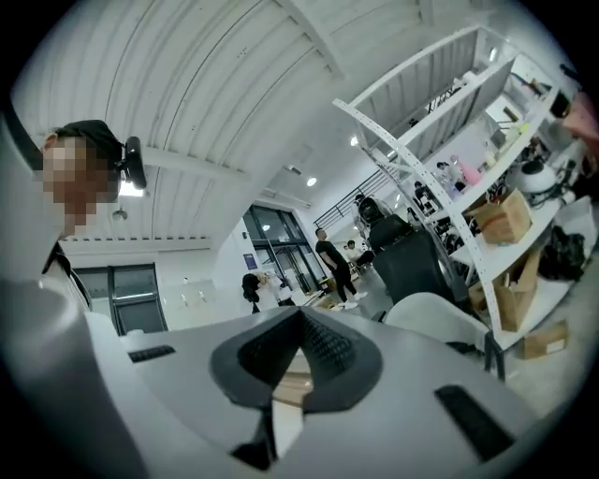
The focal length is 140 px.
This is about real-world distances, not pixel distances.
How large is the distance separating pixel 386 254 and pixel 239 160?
2076 mm

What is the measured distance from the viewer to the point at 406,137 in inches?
20.61

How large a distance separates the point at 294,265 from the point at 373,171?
18.444 ft

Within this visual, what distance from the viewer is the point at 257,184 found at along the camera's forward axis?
6.664 feet

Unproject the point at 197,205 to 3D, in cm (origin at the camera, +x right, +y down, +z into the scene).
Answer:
(-168.0, -51.4, 197.1)

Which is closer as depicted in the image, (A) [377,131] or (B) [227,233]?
(A) [377,131]

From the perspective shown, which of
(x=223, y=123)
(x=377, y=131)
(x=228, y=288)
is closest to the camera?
(x=377, y=131)

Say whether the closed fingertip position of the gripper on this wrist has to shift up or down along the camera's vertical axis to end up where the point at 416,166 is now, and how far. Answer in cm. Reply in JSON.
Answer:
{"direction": "up", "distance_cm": 39.4}

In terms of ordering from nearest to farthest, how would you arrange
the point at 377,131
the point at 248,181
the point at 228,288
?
the point at 377,131
the point at 248,181
the point at 228,288

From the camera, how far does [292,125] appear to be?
1596 mm

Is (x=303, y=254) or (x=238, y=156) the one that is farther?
(x=303, y=254)

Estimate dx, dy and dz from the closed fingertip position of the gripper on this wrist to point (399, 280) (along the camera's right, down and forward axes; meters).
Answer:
(0.772, 0.282, 0.823)

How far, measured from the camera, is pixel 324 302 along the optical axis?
2.77m

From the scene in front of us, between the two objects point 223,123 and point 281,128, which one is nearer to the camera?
point 223,123

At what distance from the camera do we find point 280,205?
21.345ft

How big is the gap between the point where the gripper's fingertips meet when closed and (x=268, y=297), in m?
3.44

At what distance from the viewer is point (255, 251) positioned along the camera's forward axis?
434.5 centimetres

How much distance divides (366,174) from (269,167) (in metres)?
5.93

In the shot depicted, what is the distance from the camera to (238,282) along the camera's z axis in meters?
2.94

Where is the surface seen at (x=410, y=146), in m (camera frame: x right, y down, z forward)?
(0.614, -0.504, 0.582)

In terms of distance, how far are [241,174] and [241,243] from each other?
221.4 cm

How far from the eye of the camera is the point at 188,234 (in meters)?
2.41

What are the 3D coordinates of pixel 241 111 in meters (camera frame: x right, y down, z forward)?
(-0.652, -1.385, 1.182)

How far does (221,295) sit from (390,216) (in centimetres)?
305.6

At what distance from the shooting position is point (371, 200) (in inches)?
71.68

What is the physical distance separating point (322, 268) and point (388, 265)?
18.027 feet

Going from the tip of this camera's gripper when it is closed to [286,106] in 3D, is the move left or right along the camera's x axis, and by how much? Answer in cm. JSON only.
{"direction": "left", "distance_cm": 15.2}
